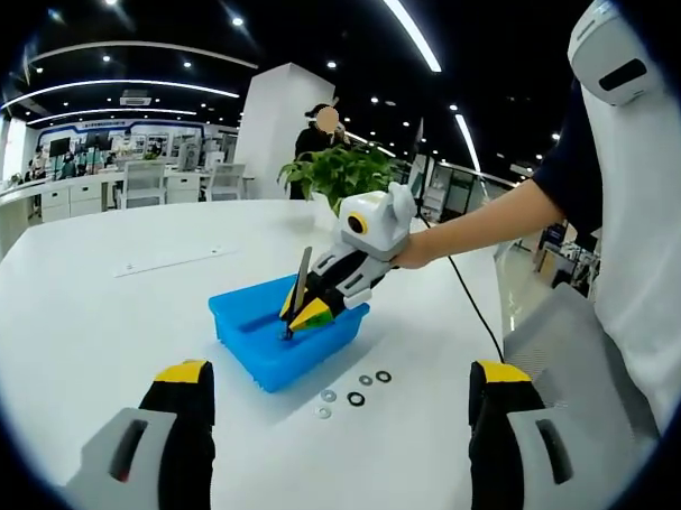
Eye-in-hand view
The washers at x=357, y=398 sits 21.2 cm from the camera.
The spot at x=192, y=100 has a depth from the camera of 393.9 cm.
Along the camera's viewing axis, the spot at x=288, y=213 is 100.8 cm out.
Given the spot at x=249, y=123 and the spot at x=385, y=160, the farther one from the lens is the spot at x=249, y=123.
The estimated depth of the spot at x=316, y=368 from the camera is 24.5 cm.
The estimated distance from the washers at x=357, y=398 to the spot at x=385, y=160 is 74.7 cm.
